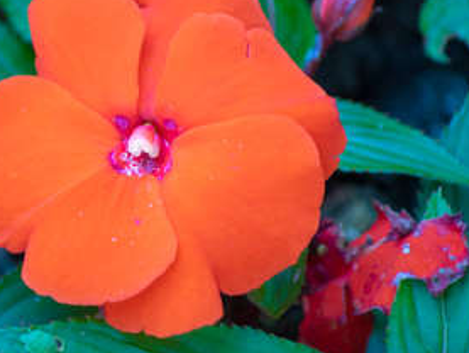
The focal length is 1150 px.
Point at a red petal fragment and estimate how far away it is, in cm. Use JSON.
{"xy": [410, 262], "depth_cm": 19.5}
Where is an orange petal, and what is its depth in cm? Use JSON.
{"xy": [242, 82], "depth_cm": 17.2}
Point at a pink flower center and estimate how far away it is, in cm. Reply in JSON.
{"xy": [143, 148], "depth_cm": 18.1}
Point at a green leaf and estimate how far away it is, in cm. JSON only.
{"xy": [395, 148], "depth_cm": 20.9}
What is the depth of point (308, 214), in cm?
17.0
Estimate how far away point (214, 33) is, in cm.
17.1
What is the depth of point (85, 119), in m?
0.181
